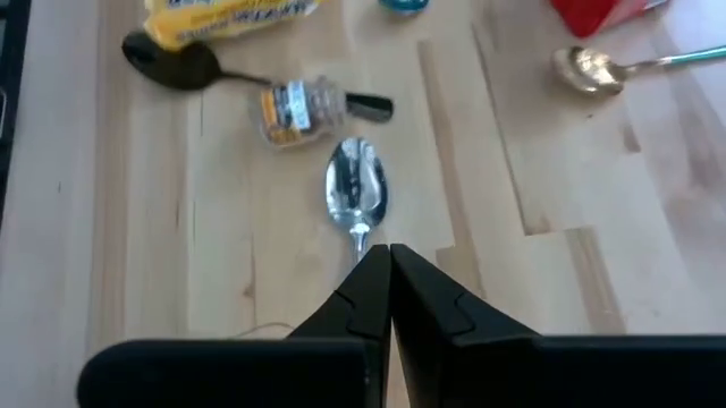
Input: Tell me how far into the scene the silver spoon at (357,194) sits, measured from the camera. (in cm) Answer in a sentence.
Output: The distance between the lens and the silver spoon at (357,194) is 23.4 cm.
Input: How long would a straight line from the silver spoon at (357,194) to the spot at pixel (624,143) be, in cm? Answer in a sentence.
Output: The Euclidean distance from the silver spoon at (357,194) to the spot at pixel (624,143) measures 17.9 cm.
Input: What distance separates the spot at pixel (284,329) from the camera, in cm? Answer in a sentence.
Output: Seen from the camera, the spot at pixel (284,329) lies at a depth of 23.0 cm.
